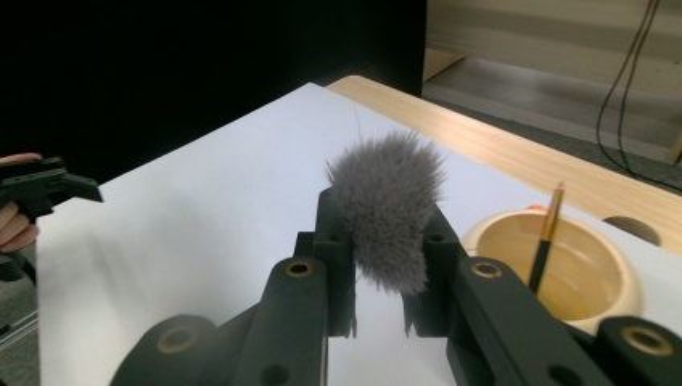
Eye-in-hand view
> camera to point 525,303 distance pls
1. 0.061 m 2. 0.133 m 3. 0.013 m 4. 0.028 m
1
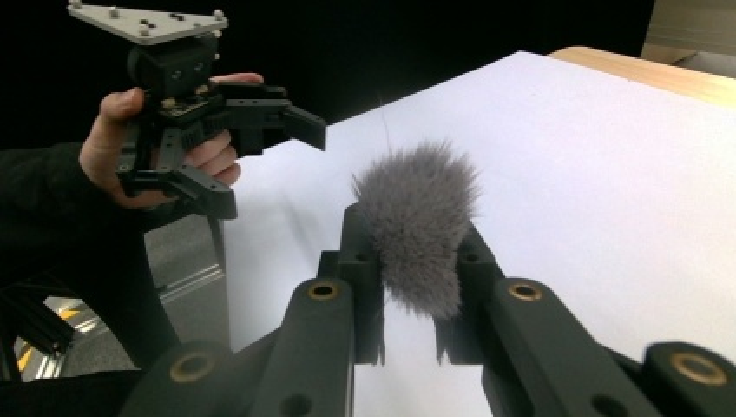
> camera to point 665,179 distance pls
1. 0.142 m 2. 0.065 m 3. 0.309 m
3
